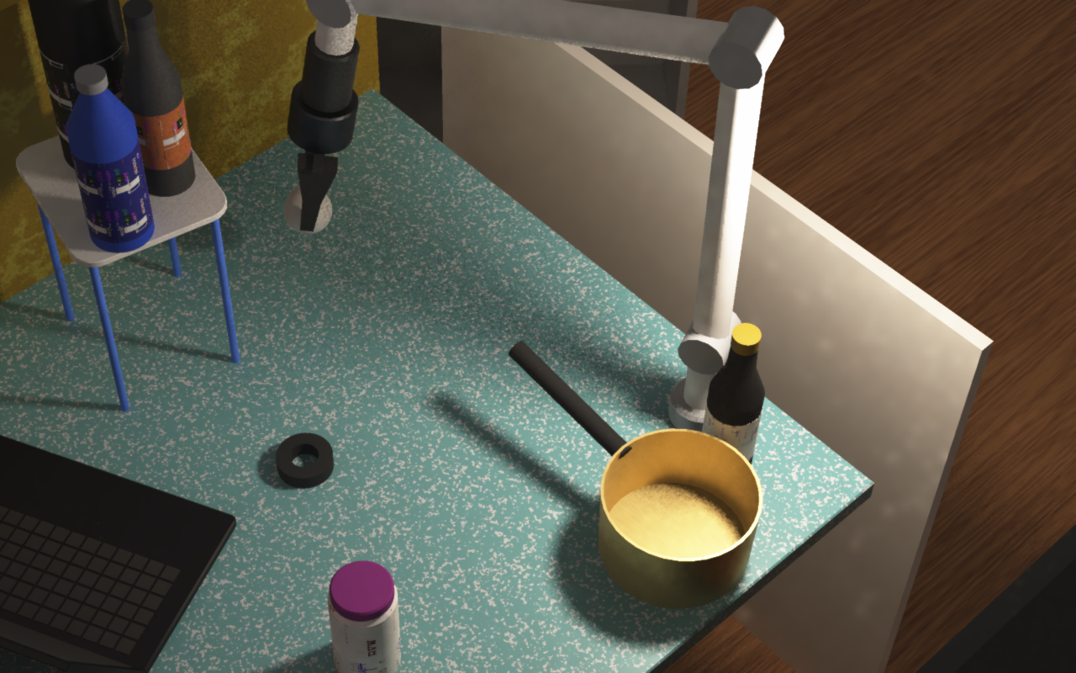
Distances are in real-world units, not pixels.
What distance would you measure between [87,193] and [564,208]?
33.19 inches

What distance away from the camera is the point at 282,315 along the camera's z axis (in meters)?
2.209

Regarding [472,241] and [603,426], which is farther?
[472,241]

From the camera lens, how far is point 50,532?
1984 millimetres

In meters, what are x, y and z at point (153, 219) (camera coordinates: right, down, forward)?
(-0.402, -0.122, 1.933)

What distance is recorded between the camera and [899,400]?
2.194m

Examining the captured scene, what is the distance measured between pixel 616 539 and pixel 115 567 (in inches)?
20.91

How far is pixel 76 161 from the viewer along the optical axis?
182.7 centimetres

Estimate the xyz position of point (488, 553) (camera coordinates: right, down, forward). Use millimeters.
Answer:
(-53, 234, 1997)

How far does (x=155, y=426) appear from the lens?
6.878 feet

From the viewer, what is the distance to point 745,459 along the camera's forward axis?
1969 millimetres

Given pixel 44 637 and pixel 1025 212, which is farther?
pixel 1025 212

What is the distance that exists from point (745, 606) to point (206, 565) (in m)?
1.035

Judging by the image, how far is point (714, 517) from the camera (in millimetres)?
2030

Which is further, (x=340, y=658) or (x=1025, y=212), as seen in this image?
(x=1025, y=212)

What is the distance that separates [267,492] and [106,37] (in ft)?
1.720

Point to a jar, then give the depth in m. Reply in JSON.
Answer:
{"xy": [364, 619], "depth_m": 1.791}

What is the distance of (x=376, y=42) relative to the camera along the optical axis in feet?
7.949
